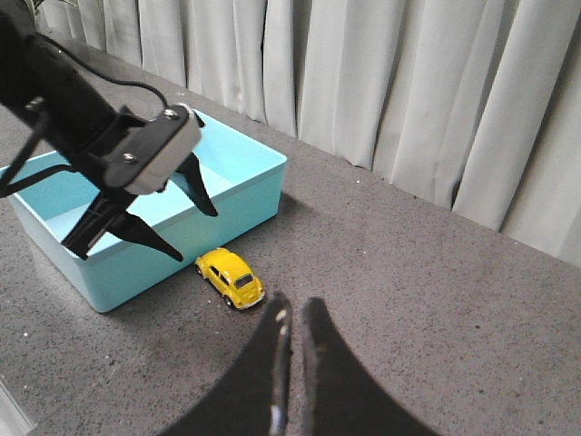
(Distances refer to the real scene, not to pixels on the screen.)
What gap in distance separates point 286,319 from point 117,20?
128.9cm

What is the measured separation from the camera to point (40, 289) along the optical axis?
555 millimetres

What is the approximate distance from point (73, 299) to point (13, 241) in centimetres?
15.8

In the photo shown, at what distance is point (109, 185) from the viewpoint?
0.302 meters

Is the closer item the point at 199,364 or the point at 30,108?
the point at 30,108

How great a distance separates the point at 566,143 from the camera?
1.975ft

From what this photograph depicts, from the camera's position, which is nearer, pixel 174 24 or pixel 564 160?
pixel 564 160

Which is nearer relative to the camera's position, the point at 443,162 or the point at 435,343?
the point at 435,343

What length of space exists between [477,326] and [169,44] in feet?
3.033

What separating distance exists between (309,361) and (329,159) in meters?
0.788

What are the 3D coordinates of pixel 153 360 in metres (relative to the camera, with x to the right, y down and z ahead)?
(-0.151, 0.164, 0.483)

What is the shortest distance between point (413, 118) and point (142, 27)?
2.526ft

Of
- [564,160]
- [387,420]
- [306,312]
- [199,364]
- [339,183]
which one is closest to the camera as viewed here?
[387,420]

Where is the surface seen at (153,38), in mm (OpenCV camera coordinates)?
(-346, -419, 1106)

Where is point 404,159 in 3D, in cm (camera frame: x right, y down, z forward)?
(18.5, -8.2, 74.8)

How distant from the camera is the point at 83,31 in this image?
52.64 inches

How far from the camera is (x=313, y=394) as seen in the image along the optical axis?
73mm

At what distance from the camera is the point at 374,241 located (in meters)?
0.668

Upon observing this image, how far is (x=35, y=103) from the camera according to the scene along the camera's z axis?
30.9cm

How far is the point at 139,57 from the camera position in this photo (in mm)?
1196

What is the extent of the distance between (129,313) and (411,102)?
500 millimetres

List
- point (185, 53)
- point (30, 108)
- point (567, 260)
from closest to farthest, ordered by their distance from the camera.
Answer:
point (30, 108), point (567, 260), point (185, 53)

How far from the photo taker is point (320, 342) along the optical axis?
0.089 meters
